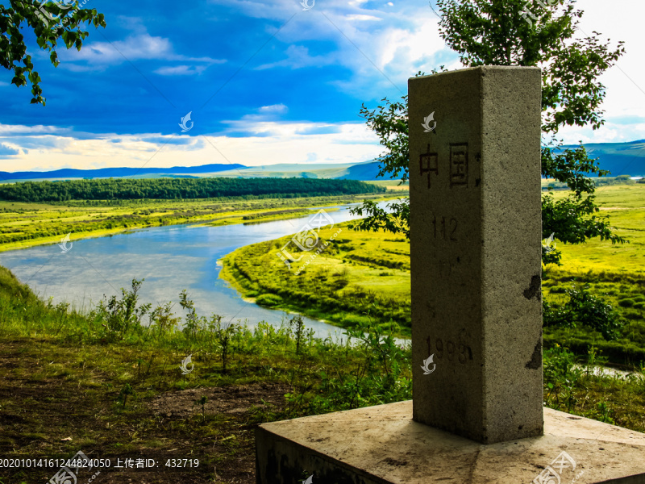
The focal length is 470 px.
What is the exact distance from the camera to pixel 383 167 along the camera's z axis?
10.1 metres

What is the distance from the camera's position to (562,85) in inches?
363

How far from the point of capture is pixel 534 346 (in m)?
3.72

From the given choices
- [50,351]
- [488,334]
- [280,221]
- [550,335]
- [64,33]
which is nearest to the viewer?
[488,334]

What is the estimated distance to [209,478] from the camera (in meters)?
4.08

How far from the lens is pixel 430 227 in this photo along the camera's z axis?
150 inches

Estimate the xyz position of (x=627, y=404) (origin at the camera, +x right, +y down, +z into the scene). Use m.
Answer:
(4.87, 2.60, 7.64)

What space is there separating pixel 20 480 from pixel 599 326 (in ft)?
31.2

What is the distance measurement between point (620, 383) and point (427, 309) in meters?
7.61

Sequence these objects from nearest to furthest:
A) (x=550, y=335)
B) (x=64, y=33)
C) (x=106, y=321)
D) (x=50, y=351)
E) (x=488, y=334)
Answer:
(x=488, y=334)
(x=64, y=33)
(x=50, y=351)
(x=106, y=321)
(x=550, y=335)

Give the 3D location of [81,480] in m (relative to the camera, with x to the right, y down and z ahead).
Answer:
(-2.04, 2.02, 3.91)

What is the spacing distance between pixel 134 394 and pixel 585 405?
6615mm

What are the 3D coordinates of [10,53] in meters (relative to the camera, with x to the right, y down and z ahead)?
(-3.16, -1.90, 4.64)

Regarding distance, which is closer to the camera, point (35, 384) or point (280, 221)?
point (35, 384)

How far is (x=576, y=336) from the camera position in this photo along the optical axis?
19.2 metres

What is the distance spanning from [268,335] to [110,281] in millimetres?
24362

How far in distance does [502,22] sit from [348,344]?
697 centimetres

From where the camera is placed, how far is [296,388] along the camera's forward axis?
21.7 ft

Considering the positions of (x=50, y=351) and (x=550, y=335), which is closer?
(x=50, y=351)

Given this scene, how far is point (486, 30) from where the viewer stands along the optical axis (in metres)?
9.33

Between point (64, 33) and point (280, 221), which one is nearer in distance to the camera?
point (64, 33)

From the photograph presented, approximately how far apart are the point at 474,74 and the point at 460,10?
7.20 metres

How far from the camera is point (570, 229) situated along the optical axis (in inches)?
357
